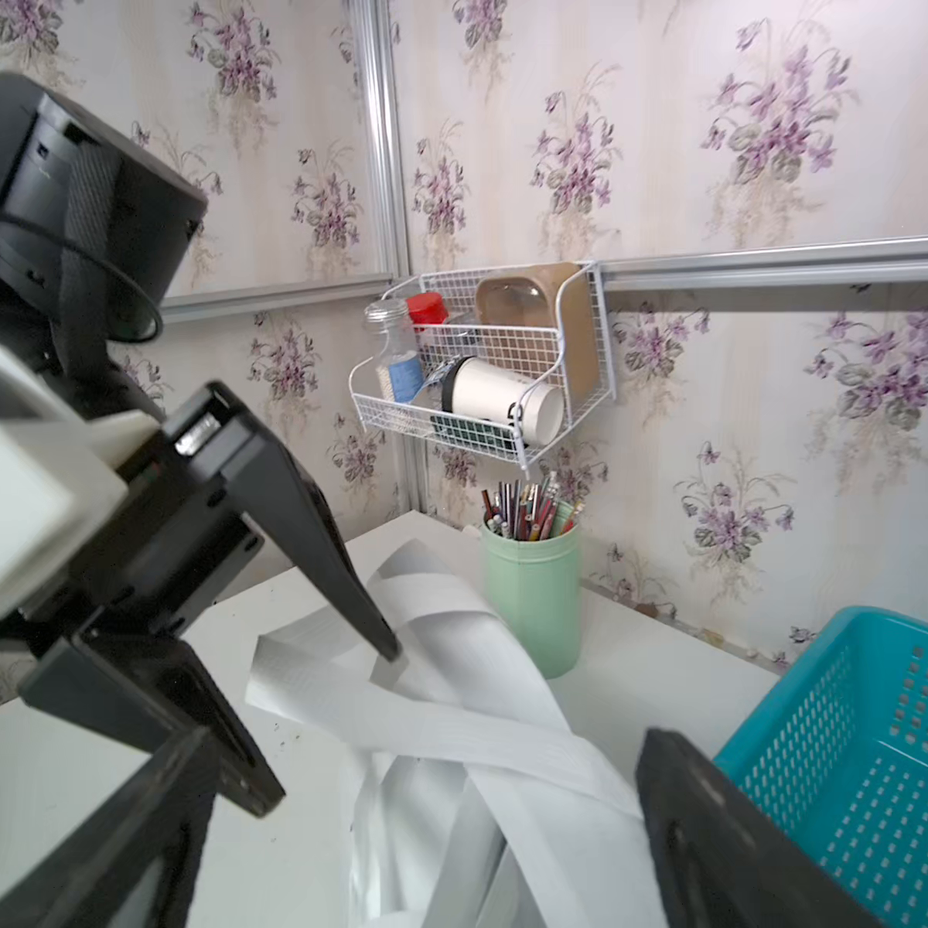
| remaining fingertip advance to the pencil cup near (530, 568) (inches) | 14.1 |
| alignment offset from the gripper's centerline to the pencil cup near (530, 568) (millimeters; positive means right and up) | +107, -233 |
